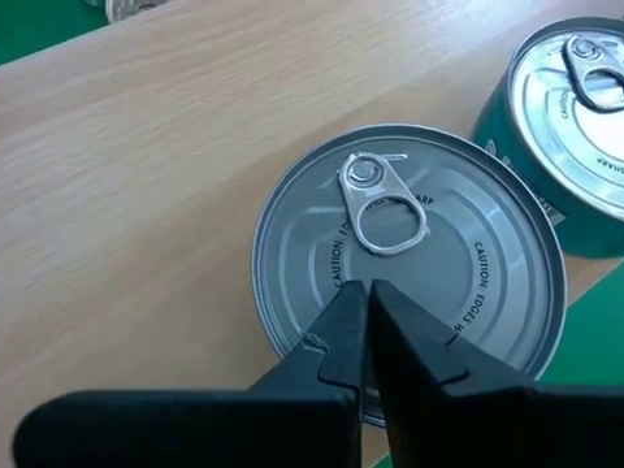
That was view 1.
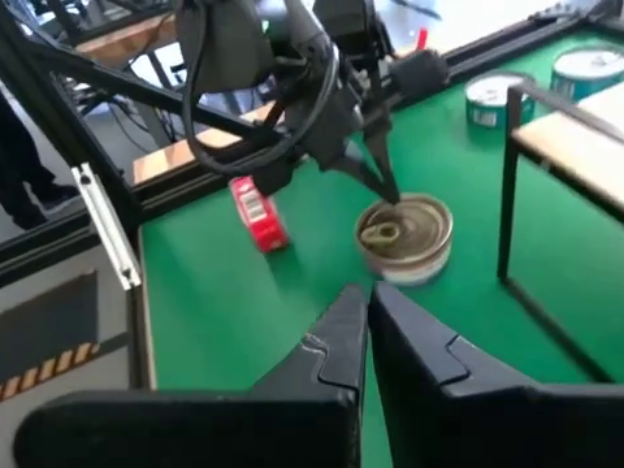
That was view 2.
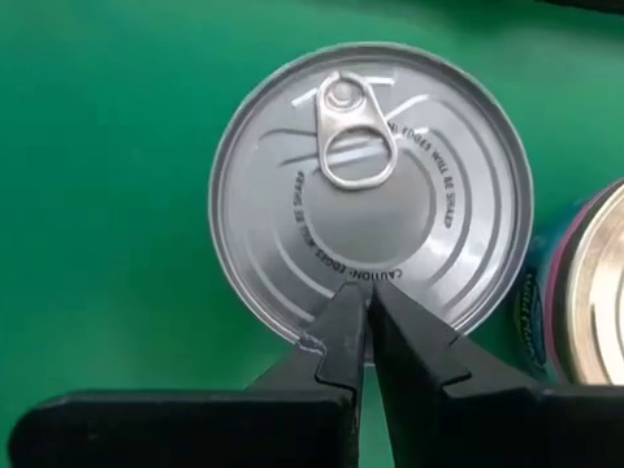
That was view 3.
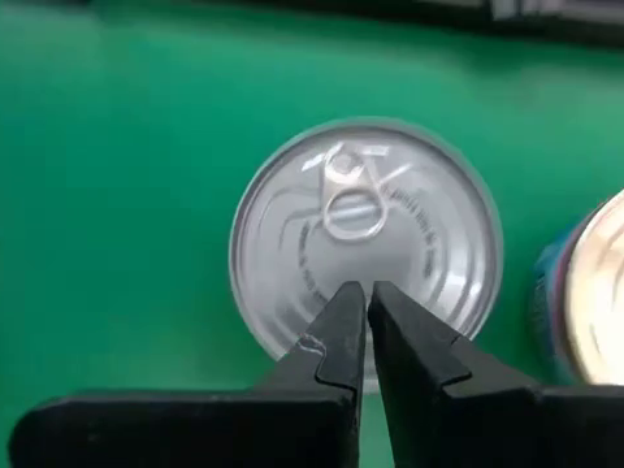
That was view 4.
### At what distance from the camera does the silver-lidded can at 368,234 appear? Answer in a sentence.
From the viewpoint of this photo, the silver-lidded can at 368,234 is 12.8 centimeters away.

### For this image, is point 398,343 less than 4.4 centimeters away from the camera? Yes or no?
no

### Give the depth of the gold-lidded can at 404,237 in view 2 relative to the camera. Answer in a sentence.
The range from the camera to the gold-lidded can at 404,237 in view 2 is 38.9 centimeters.

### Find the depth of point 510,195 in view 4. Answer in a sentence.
Point 510,195 in view 4 has a depth from the camera of 16.2 centimeters.

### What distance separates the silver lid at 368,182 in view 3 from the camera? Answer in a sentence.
The camera depth at the silver lid at 368,182 in view 3 is 11.1 centimeters.

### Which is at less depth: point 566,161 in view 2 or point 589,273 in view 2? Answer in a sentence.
Between point 566,161 in view 2 and point 589,273 in view 2, the one that comes first in depth is point 566,161 in view 2.

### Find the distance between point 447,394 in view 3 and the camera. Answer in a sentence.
The z-distance from the camera to point 447,394 in view 3 is 5.7 centimeters.

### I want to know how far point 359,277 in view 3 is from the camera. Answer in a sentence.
The estimated depth of point 359,277 in view 3 from the camera is 11.2 centimeters.

